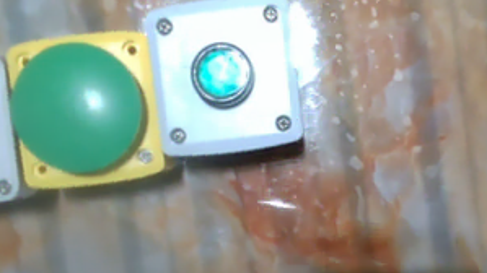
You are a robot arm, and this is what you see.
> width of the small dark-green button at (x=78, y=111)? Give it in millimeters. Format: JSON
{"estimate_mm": 62}
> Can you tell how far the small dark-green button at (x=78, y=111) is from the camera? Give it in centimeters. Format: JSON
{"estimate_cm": 34.4}
